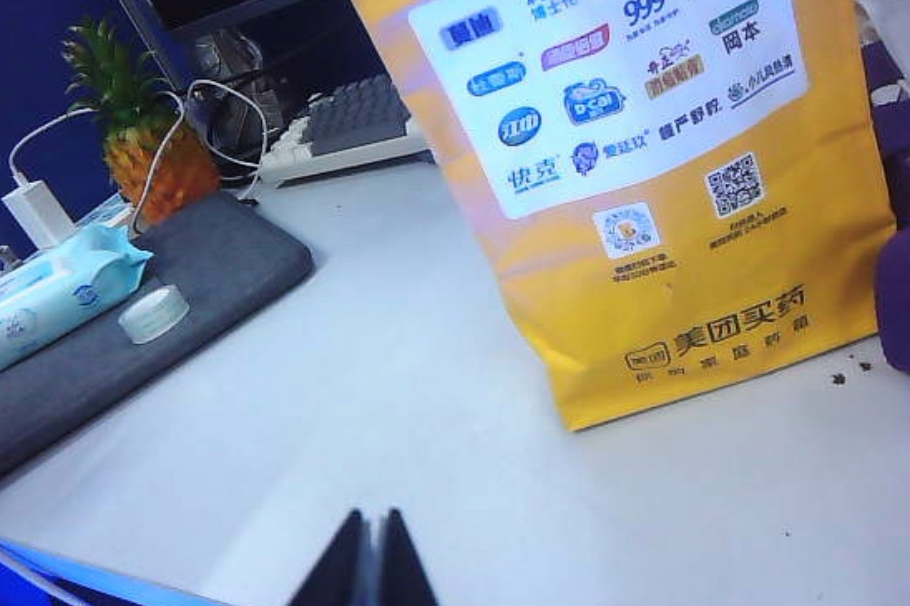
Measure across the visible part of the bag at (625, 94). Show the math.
True span ≈ 15.0 cm
Edges: (425, 131), (858, 53)
Span in the image = √((858 - 425)² + (131 - 53)²) = 440 px
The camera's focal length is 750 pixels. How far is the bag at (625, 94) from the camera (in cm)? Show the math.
Distance from the camera = focal length × true span / span in the image = 750 × 15.0 / 440 = 25.6 cm
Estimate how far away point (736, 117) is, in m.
0.258
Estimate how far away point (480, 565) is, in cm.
29.5
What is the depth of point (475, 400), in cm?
37.9
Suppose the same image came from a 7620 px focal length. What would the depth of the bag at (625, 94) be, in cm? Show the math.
Distance from the camera = focal length × true span / span in the image = 7620 × 15.0 / 440 = 259.8 cm
